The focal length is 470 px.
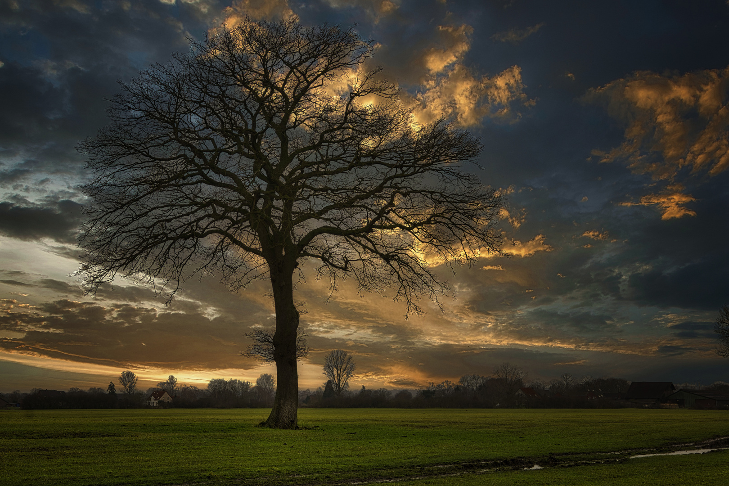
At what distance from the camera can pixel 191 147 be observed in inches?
714

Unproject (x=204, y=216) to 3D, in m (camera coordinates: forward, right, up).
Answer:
(18.75, -6.37, 1.07)

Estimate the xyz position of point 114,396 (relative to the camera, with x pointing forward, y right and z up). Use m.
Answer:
(57.06, -30.36, -18.58)

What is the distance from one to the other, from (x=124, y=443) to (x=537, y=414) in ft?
140

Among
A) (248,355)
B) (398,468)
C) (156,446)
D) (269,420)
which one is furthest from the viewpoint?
(248,355)

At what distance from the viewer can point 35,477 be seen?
8.57 m

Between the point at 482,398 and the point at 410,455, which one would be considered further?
the point at 482,398

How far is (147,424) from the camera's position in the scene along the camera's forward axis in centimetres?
2138

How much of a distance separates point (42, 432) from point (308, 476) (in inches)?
453

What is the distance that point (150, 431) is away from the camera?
1747cm

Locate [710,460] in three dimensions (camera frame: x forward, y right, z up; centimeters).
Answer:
(1295, 952, -598)

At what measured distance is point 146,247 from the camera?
59.3ft

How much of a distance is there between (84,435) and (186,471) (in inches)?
324

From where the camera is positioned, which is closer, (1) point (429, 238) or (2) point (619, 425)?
(1) point (429, 238)

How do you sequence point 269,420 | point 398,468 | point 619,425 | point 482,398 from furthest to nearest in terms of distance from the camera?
point 482,398
point 619,425
point 269,420
point 398,468

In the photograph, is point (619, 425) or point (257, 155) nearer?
point (257, 155)

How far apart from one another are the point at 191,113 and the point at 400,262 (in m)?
10.2

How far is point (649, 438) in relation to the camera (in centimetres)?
1962

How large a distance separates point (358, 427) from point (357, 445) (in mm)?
8010

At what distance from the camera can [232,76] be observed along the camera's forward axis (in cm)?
1889

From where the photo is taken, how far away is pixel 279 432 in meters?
17.2

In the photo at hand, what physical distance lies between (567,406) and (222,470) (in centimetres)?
7685

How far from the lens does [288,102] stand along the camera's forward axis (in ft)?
65.7
